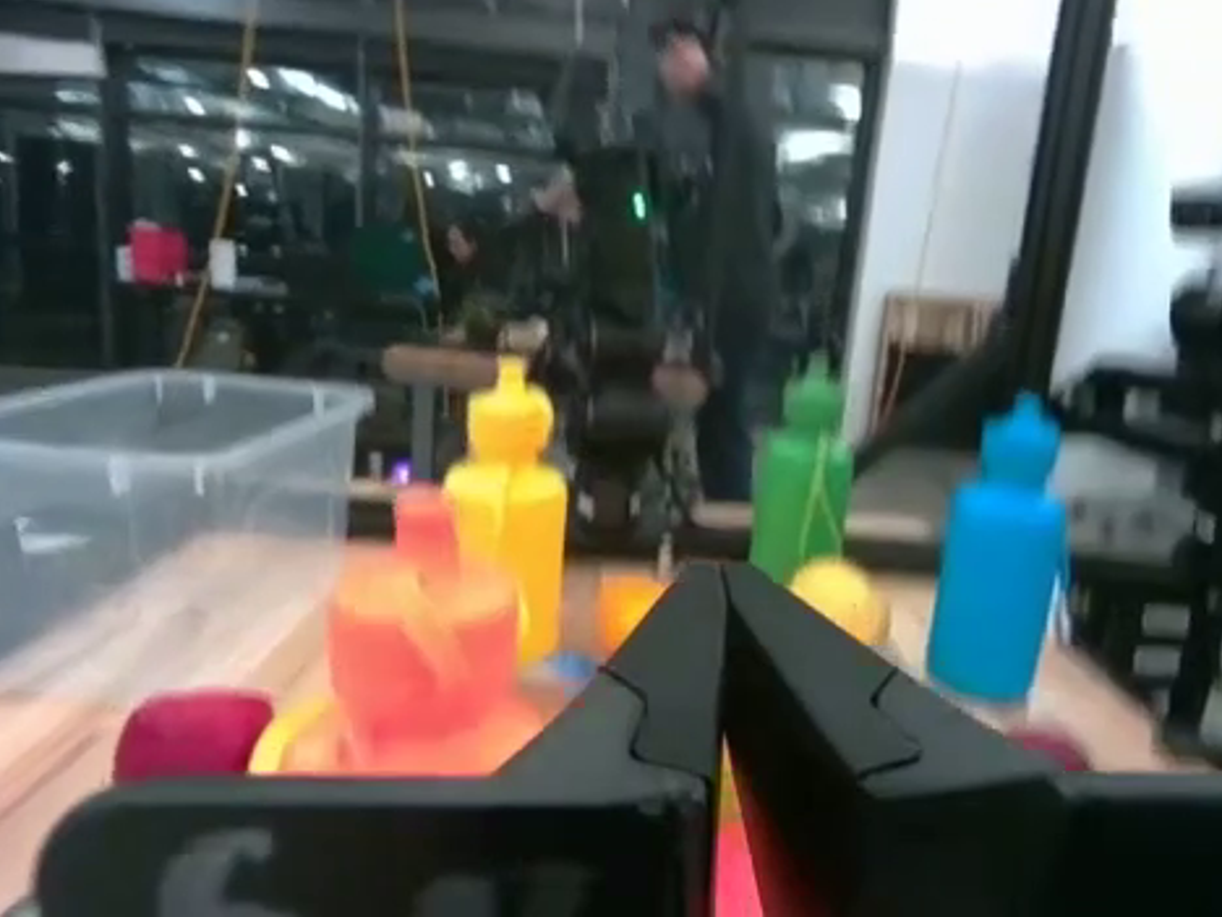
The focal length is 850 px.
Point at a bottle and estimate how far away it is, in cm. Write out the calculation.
Location: (800, 489)
Edge pixels: (762, 464), (852, 477)
Size in pixels = √((852 - 762)² + (477 - 464)²) = 91 px
Physical size ≈ 7.0 cm
Distance from the camera = focal length · physical size / size in pixels = 850 · 7.0 / 91 = 65.4 cm
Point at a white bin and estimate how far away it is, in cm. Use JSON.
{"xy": [134, 495], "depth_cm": 42.5}
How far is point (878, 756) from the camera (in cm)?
6.0
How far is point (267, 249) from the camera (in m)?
4.298
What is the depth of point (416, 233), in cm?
447.2
